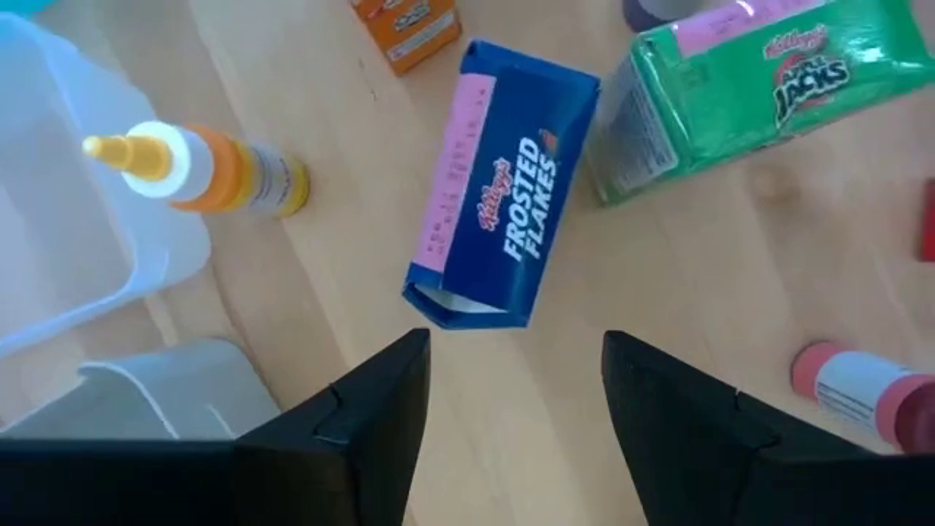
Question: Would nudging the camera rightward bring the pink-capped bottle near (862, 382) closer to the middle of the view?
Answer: Yes

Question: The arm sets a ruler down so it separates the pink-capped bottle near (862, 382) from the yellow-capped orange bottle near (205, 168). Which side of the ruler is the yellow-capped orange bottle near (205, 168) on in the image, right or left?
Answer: Left

